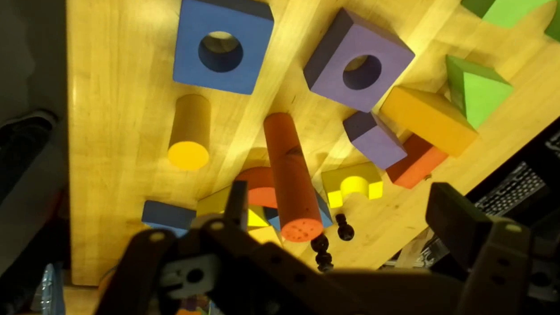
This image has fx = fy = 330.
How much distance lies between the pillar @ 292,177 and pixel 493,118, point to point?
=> 308 millimetres.
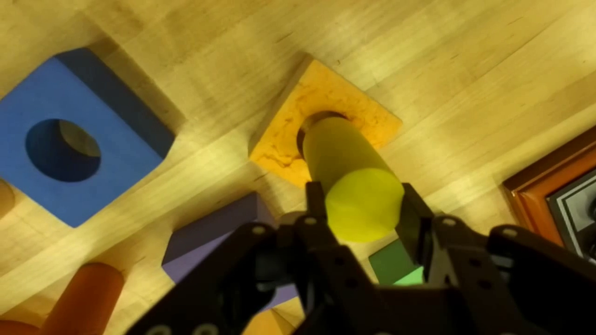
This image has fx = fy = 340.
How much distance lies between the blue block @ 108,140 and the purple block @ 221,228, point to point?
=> 89 millimetres.
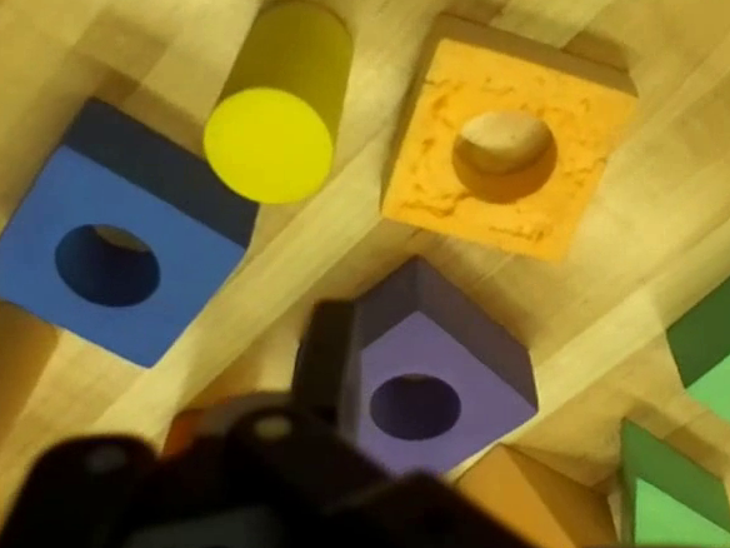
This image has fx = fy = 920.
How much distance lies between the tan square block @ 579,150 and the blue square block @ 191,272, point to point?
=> 149 millimetres.
